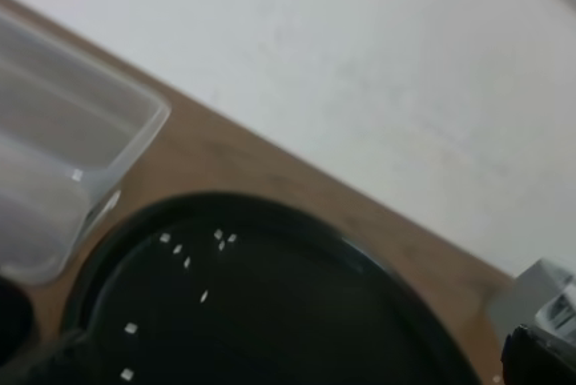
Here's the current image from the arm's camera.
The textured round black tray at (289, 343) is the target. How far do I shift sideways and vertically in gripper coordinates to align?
Left by 1 cm, then down by 18 cm.
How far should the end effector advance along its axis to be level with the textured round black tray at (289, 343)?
18 cm.
